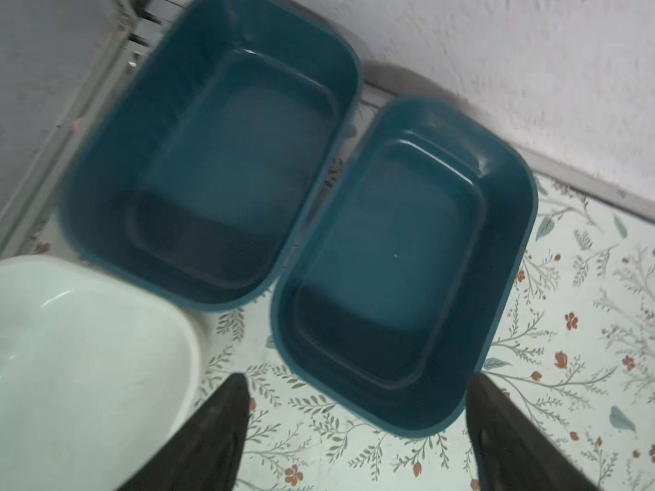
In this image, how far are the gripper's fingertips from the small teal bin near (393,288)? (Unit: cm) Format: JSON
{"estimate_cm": 21.4}
